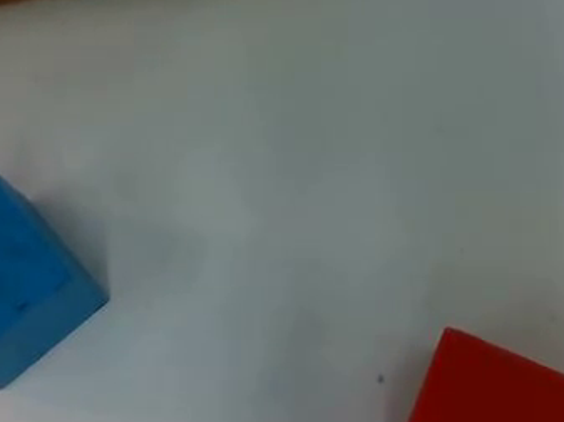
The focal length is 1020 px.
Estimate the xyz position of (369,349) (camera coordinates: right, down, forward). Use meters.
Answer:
(0.030, 0.048, 0.347)

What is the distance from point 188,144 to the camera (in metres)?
0.374

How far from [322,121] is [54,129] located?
0.098 m

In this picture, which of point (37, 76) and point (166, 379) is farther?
point (37, 76)

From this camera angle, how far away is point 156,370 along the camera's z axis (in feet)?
1.157

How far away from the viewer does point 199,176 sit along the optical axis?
0.370m

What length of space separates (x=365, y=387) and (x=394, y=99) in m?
0.105

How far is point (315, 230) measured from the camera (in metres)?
0.361

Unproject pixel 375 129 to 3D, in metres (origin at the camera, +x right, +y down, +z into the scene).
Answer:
(0.034, -0.029, 0.369)

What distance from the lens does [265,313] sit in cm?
35.4

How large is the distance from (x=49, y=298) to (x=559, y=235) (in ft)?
0.566

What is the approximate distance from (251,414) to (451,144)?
11.9 centimetres

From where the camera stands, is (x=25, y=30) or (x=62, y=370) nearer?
(x=62, y=370)

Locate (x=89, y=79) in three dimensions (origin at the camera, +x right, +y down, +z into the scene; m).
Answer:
(-0.070, -0.048, 0.385)

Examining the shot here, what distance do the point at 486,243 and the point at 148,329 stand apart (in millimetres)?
122

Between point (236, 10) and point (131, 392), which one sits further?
point (236, 10)

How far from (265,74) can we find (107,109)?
59 mm

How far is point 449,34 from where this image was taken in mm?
376

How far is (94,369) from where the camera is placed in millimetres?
355

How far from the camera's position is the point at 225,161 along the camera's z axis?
14.61 inches

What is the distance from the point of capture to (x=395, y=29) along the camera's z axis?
1.242 ft
